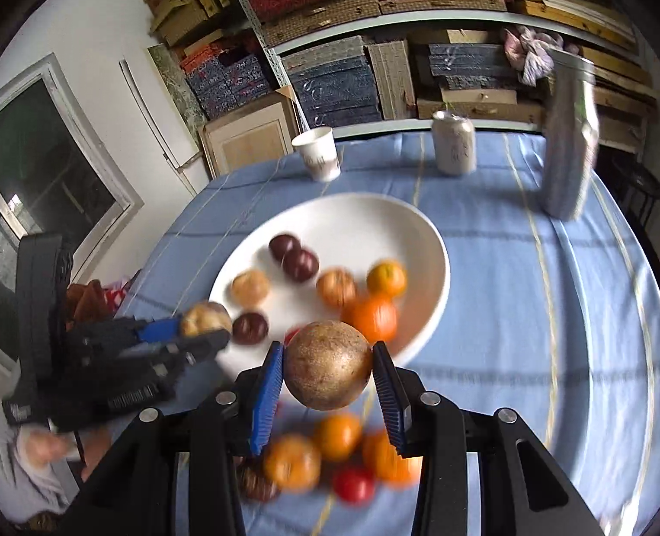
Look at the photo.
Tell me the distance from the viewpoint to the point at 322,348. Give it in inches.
Estimated at 4.3 inches.
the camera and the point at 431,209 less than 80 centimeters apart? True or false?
True
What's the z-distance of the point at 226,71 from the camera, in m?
The point at 226,71 sits about 1.104 meters away.
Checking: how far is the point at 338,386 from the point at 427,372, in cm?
Roughly 12.6 centimeters in a straight line.
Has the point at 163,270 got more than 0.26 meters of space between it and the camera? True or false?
True
